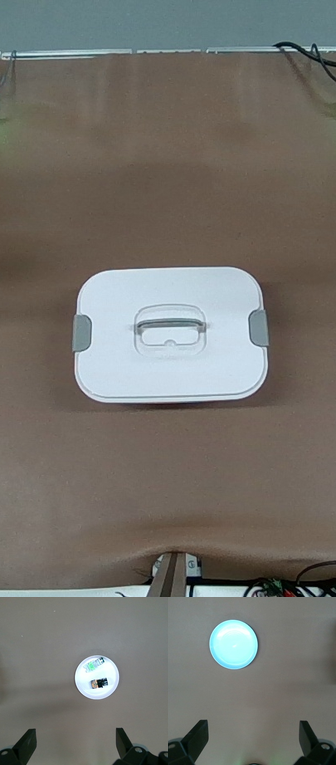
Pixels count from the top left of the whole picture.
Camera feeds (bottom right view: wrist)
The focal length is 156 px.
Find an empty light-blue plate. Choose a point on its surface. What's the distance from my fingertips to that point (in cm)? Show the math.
Where the fingertips would meet: pixel (253, 729), depth ≈ 16.4 cm
Empty light-blue plate: pixel (233, 644), depth ≈ 60.2 cm
Ahead = object depth - fingertip depth = 60.2 - 16.4 = 43.8 cm
Right of the fingertips ≈ -10.4 cm
Down from the fingertips ≈ -16.3 cm
Distance = √(ahead² + right² + down²) = √(43.8² + (-10.4)² + (-16.3)²) = 47.9 cm
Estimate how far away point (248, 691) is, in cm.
63.8
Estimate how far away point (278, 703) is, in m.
0.640
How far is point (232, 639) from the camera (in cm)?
59.8
